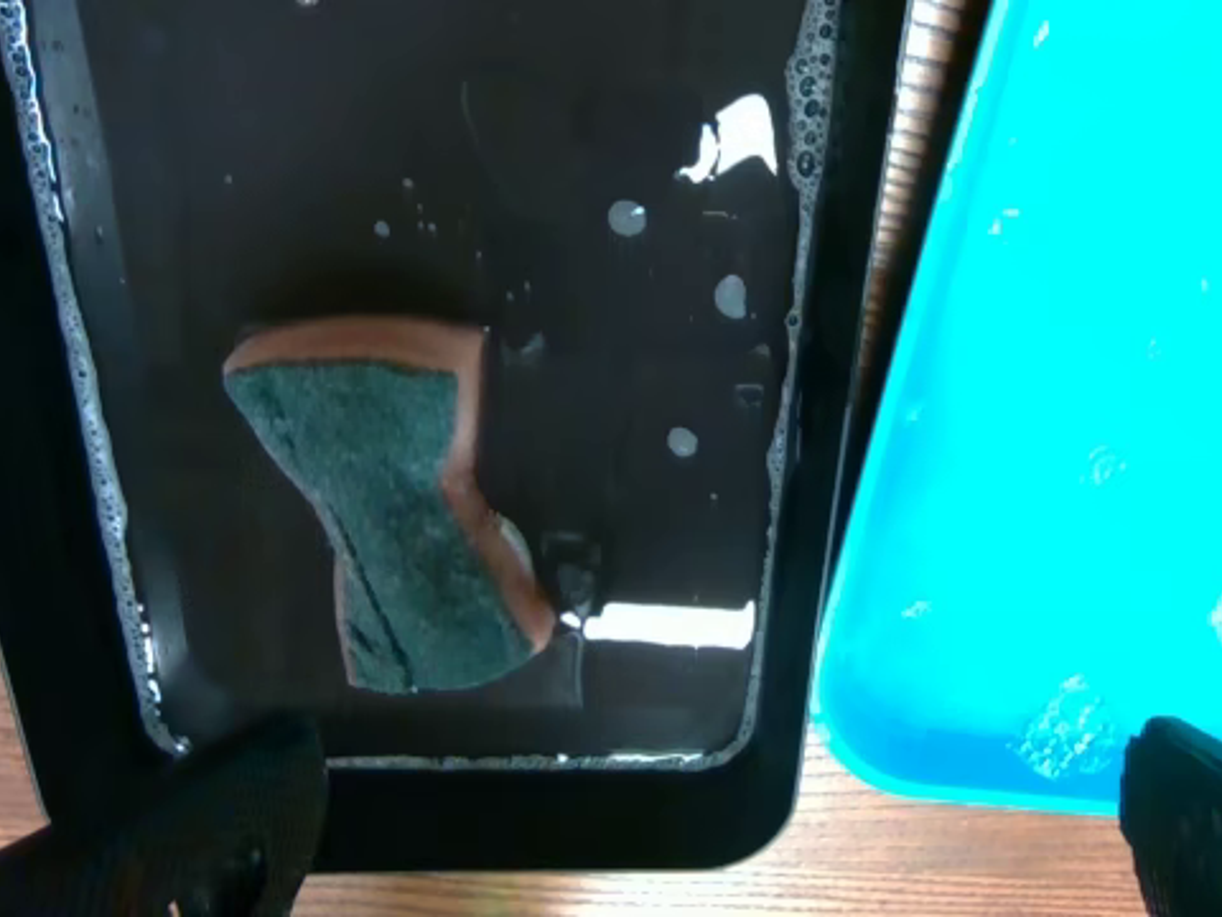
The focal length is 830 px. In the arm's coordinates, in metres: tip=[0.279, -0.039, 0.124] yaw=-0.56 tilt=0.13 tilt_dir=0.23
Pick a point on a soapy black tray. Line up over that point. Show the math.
Soapy black tray: at (675, 306)
Going straight down, the gripper lands at: (676, 414)
Error right in the picture ~ 0.000 m
Error up in the picture ~ 0.028 m
Picture right, in the arm's axes = (cos(yaw), sin(yaw)) = (cos(-0.56), sin(-0.56)) = (0.847, -0.531)
Picture up, in the arm's axes = (-sin(yaw), cos(yaw)) = (0.531, 0.847)
Move = error right * picture right + error up * picture up = 0.000 * (0.847, -0.531) + 0.028 * (0.531, 0.847) = (0.015, 0.024) m
New position = tip + move = (0.279, -0.039) + (0.015, 0.024) = (0.294, -0.015) m
Length of the move = sqrt(0.015**2 + 0.024**2) = 0.028 m
Lined up already (within 0.02 m)? 0.028 >= 0.02, so no
